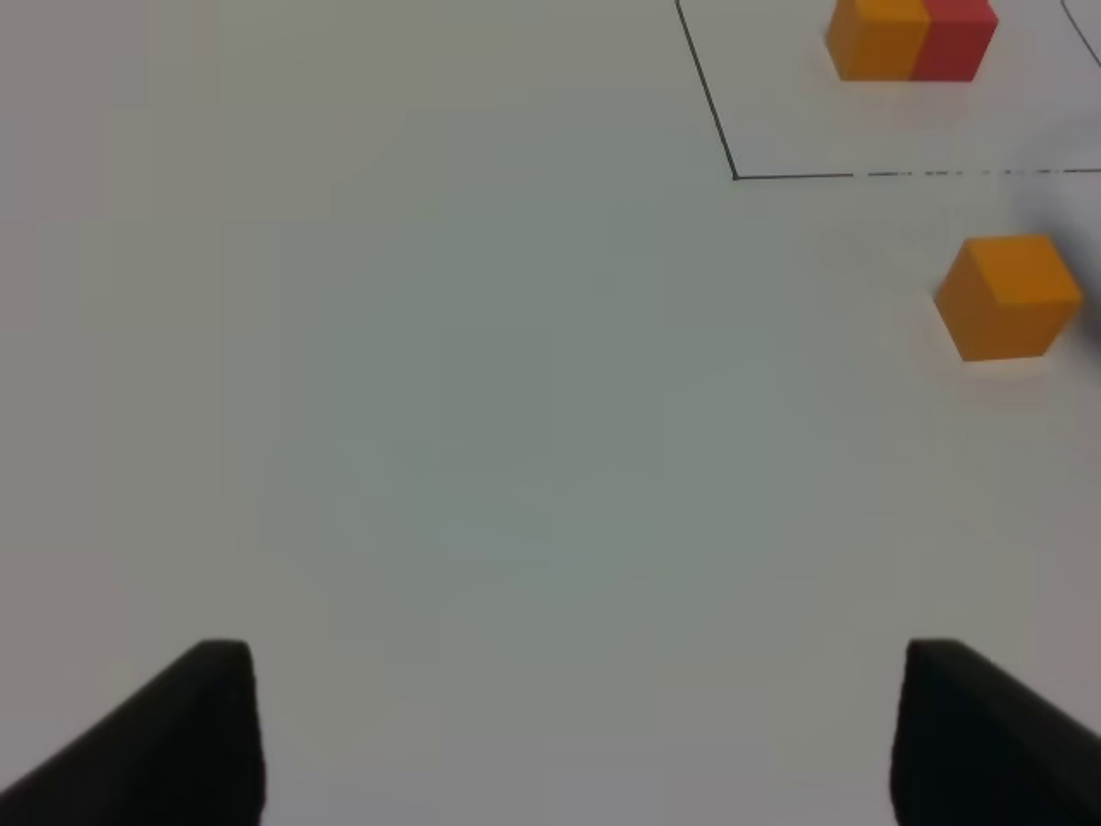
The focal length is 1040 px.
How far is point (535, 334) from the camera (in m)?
0.39
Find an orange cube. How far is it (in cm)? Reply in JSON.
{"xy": [1007, 296], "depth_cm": 36.9}
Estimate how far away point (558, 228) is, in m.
0.43
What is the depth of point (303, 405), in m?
0.36
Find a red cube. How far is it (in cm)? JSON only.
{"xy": [960, 30], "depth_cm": 48.4}
